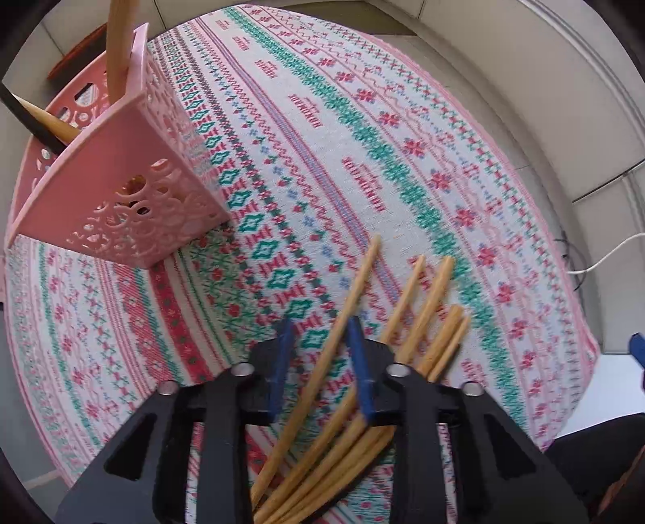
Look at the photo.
Distance of the pink holder near (133, 177) from the lens?
A. 260mm B. 62mm C. 534mm D. 127mm
Answer: B. 62mm
Distance of the surface at (186, 185) from the lens?
A. 40mm B. 181mm C. 85mm
Answer: C. 85mm
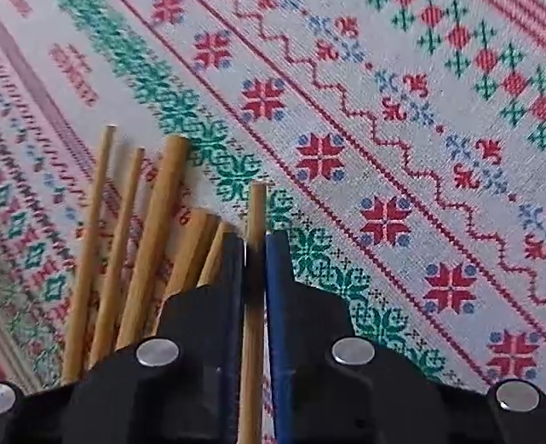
Distance of the surface at (197, 283) from the lens?
A. 175mm B. 505mm C. 103mm D. 297mm
Answer: A. 175mm
Distance of the surface at (36, 239) from the lens?
A. 415mm B. 213mm
Answer: B. 213mm
